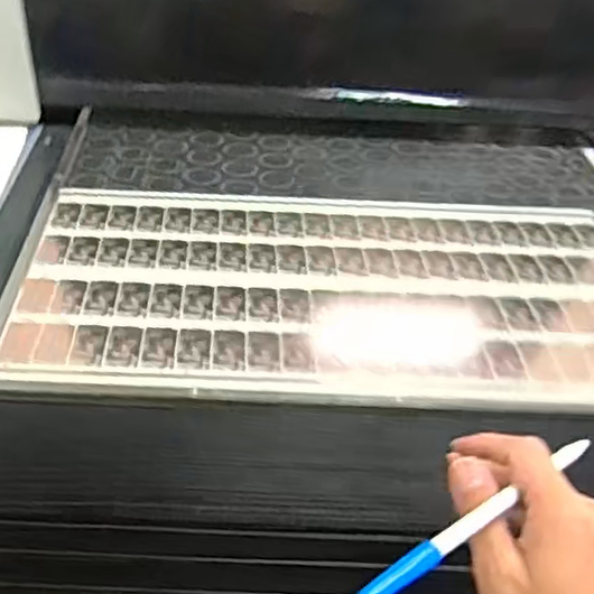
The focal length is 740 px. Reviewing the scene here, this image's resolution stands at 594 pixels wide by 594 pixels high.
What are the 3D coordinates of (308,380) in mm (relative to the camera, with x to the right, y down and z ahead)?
(9, 72, 620)

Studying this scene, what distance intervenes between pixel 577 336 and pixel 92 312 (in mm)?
449

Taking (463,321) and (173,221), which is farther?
(173,221)

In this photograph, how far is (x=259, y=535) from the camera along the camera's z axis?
1.589ft

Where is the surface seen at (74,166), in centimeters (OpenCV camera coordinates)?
(-26.9, -15.2, 91.9)

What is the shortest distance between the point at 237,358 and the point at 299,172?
379mm

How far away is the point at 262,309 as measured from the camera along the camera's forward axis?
2.315 ft

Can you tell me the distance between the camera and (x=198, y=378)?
611 mm

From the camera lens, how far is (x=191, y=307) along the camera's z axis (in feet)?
2.28

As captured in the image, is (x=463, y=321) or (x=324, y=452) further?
(x=463, y=321)

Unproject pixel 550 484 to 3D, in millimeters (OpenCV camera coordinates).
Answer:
(122, 91, 355)

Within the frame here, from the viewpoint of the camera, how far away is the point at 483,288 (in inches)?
29.97

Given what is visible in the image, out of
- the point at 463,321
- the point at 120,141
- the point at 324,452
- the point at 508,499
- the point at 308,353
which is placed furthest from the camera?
the point at 120,141

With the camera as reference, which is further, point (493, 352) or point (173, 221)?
point (173, 221)

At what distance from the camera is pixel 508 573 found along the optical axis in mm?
342

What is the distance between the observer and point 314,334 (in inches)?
26.69

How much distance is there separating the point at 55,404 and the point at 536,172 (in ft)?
2.24

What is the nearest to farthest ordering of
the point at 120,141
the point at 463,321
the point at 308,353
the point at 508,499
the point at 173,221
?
the point at 508,499, the point at 308,353, the point at 463,321, the point at 173,221, the point at 120,141

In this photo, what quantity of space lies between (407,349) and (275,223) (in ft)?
0.81

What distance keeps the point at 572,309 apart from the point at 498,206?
0.677 ft

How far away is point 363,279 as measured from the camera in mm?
762

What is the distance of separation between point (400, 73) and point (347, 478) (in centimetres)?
130.9

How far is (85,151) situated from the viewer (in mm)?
953
